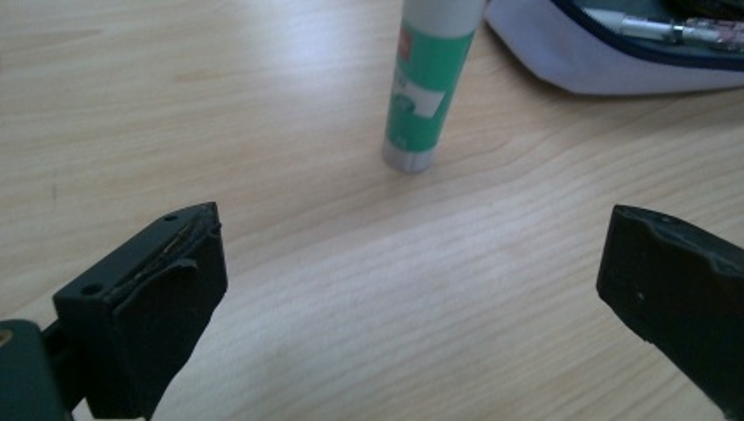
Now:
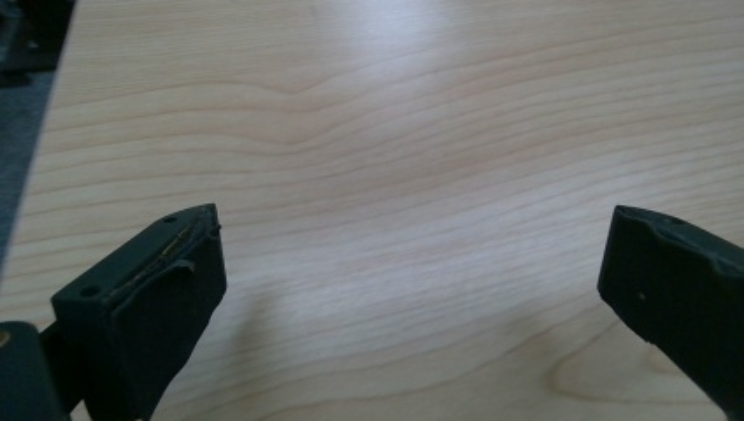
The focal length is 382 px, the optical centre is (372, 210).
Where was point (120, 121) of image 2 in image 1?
out of view
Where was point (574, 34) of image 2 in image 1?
[329, 191]
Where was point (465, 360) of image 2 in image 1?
out of view
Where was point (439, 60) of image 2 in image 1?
hidden
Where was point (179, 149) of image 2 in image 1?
out of view
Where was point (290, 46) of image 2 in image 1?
[12, 247]
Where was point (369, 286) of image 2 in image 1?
out of view
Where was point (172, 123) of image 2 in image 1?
out of view
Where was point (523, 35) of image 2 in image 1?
[276, 200]
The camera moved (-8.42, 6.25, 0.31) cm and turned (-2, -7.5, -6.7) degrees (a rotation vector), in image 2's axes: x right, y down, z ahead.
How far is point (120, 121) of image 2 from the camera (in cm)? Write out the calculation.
Same point in image 1: out of view, so can't triangulate
Depth by eye ≈ 13.9 cm
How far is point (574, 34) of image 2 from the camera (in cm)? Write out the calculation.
Same point in image 1: (329, 191)
Lens distortion: small
Without the rotation = (329, 191) rotated by (2, 7.5, 6.7) degrees = (382, 176)
Parallax in x = 382 - 574 = -192 px
Pixels from centre = 382 - 372 = 10 px
Depth = (focal length * move right - pixels from centre * move ahead) / parallax = (382 * (-8.42) - 10 * 0.31) / (-192) = (-3216.44 - 3.1) / (-192) = -3219.54 / (-192) = 16.8 cm
